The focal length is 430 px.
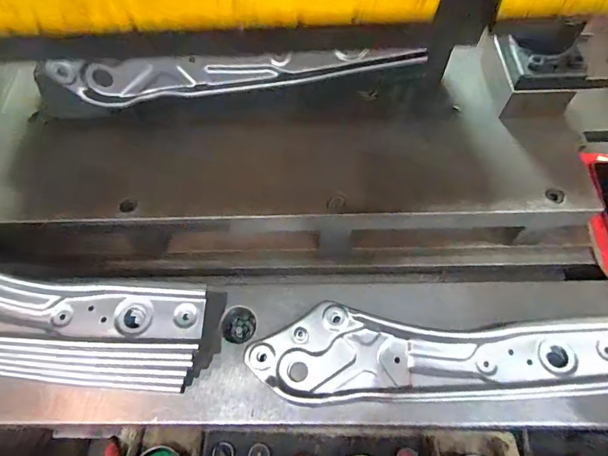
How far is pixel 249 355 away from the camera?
0.534 meters

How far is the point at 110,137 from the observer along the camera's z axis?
52.3 cm

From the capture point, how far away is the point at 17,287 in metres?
0.515

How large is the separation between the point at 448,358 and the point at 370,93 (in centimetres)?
32.7

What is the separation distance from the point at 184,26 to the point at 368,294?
671 mm

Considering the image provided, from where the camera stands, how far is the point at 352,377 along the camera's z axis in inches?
20.71

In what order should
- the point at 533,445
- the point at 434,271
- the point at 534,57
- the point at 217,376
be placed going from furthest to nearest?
the point at 533,445 → the point at 434,271 → the point at 217,376 → the point at 534,57

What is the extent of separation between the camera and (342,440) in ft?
2.102

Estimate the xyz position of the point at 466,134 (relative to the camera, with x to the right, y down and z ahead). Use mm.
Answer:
(203, -120, 543)

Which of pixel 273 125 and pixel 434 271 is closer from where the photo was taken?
pixel 273 125

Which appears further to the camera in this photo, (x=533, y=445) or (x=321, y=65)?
(x=533, y=445)

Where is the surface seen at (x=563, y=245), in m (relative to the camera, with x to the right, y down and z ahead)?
(0.347, 0.020, 0.601)

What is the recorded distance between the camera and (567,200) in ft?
1.636

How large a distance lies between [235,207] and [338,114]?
0.170 m

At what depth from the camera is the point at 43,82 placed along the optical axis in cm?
53.9

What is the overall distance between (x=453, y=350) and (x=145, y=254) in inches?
16.17

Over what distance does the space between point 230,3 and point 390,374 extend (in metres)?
0.470

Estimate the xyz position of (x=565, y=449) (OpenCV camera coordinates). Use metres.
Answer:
(0.774, 0.649, 1.388)

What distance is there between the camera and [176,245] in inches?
23.28

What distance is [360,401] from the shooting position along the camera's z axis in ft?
1.708

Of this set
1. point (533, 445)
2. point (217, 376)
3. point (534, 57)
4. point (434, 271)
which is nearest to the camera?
point (534, 57)

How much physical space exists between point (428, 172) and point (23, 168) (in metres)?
0.510
